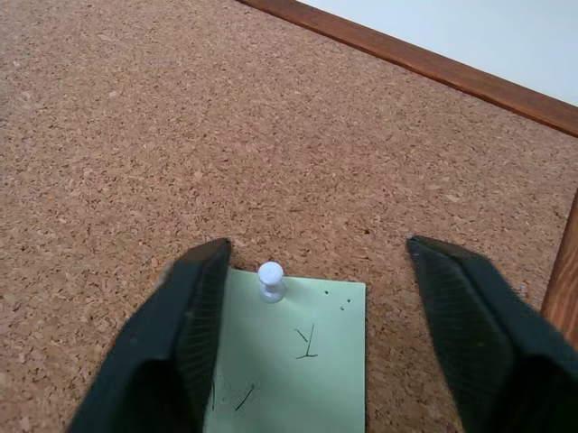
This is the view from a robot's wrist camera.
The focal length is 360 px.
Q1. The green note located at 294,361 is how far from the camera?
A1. approximately 9.4 centimetres

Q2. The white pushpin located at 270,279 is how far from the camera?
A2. approximately 9.5 centimetres

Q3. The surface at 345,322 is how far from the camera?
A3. approximately 10.0 centimetres

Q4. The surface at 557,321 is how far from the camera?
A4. approximately 10.1 centimetres

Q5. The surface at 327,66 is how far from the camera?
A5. approximately 16.8 centimetres

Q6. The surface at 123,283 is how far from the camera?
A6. approximately 10.5 centimetres

